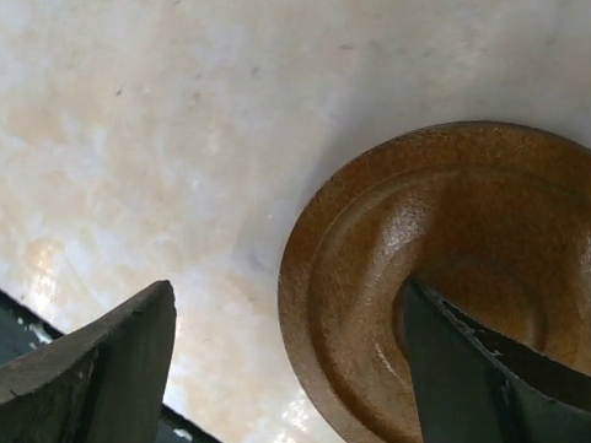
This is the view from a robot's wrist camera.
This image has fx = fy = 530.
[request] Depth estimate for pixel (484, 409), please. Answer in a sentence.
[reply] As far as I can tell, pixel (484, 409) is 3.4 inches from the camera.
[request] What's the camera's distance to pixel (307, 11)? Tell me briefly.
[reply] The z-distance from the camera to pixel (307, 11) is 5.7 inches.
[request] For this image, determine the depth of pixel (195, 167). Tell me briefly.
[reply] Pixel (195, 167) lies at roughly 6.9 inches from the camera.
[request] Compute the depth of pixel (563, 247) in camera coordinates. Answer in a sentence.
[reply] In this image, the depth of pixel (563, 247) is roughly 5.1 inches.
[request] As seen in the photo, which lies farther from the camera: pixel (65, 422) or pixel (353, 49)? Answer in a sentence.
[reply] Looking at pixel (65, 422) and pixel (353, 49), the one further back is pixel (353, 49).
[request] Tell me how far into the scene pixel (35, 140) sits, measured from the camera. Tell me briefly.
[reply] Along the camera's viewing axis, pixel (35, 140) is 7.9 inches out.
